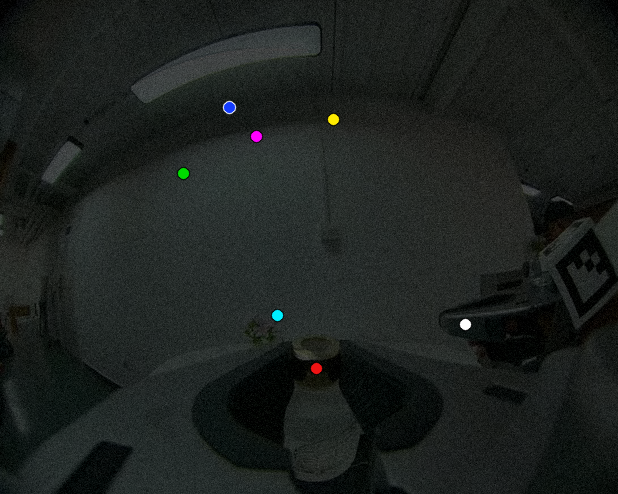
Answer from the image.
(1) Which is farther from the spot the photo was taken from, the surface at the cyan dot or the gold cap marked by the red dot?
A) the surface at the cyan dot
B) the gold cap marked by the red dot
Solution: A
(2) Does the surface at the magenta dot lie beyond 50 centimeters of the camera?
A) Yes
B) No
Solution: A
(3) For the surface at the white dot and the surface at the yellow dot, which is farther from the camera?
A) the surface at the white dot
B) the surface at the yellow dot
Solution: B
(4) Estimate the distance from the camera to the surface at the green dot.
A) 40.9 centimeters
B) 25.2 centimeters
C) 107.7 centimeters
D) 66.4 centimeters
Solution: C
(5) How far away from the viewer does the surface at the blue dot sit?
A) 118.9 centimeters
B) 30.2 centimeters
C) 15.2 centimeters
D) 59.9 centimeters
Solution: A
